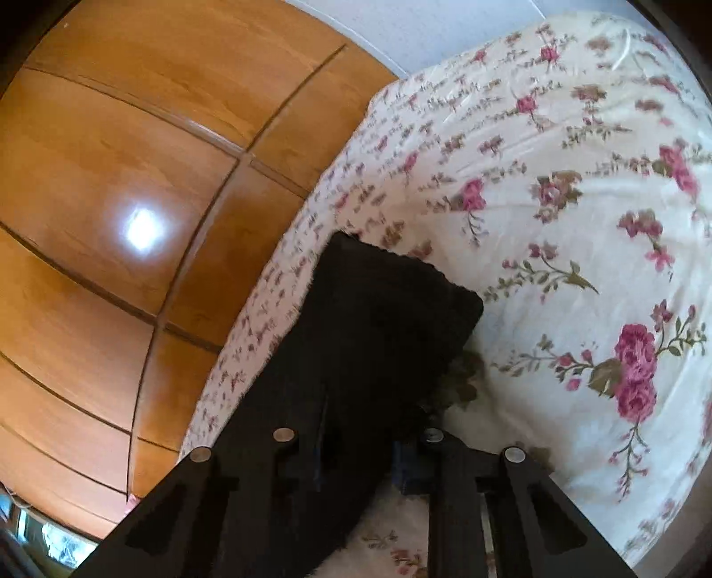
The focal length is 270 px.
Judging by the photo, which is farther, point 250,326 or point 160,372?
point 160,372

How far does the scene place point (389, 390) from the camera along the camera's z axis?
0.322 ft

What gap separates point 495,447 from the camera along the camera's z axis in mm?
77

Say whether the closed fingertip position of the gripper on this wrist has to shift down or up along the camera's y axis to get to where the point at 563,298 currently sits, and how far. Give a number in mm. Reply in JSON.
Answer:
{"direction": "up", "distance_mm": 39}

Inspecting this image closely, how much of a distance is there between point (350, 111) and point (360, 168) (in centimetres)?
29.3

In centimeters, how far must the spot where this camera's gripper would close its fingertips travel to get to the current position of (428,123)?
25.9

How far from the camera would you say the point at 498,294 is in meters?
0.10

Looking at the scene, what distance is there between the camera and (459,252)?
12.8 centimetres

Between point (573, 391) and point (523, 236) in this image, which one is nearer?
point (573, 391)

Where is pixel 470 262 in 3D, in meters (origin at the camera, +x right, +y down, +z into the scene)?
(0.055, -0.021, 0.119)

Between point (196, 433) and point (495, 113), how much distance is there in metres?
0.64

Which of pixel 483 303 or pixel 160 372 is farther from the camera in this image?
pixel 160 372

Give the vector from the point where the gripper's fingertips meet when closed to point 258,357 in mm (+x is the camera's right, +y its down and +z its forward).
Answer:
(-118, 27, 193)

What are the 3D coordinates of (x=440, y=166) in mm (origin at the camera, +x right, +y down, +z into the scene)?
(66, -105, 179)

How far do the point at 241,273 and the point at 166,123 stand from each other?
1.192 feet

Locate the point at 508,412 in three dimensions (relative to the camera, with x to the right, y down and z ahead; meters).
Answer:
(0.054, 0.037, 0.078)

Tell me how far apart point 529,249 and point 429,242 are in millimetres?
67

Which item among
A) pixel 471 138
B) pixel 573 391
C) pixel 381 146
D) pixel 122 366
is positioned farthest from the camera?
pixel 122 366

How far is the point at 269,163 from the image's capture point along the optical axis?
1.545ft

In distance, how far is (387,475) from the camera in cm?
10.2

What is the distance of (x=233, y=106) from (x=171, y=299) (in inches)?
16.28

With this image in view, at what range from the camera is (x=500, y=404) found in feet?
0.27

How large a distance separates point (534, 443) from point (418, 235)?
5.32 inches

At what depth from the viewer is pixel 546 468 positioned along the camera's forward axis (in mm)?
58

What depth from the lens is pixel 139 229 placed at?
401mm

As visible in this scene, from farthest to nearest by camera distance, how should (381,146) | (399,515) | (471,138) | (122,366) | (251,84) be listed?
(122,366) → (251,84) → (381,146) → (471,138) → (399,515)

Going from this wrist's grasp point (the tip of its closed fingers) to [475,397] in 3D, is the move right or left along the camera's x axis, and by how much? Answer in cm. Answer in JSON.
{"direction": "right", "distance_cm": 4.5}
